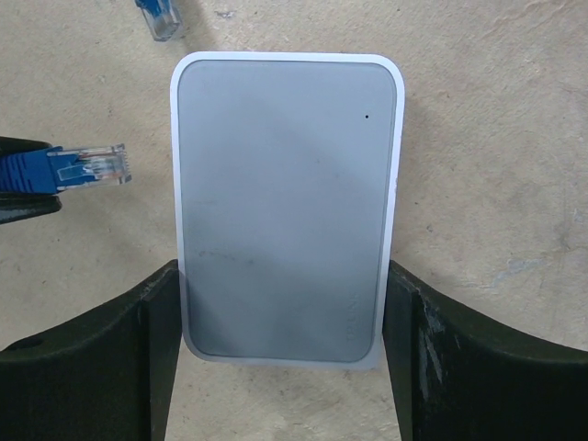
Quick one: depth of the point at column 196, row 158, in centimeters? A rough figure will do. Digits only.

12

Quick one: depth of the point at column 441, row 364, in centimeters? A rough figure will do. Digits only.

10

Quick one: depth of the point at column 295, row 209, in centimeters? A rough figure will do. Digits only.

13

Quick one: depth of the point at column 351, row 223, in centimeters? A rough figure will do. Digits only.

13

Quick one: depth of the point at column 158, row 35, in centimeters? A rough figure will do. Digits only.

14

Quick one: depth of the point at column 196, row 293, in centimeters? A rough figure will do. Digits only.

13

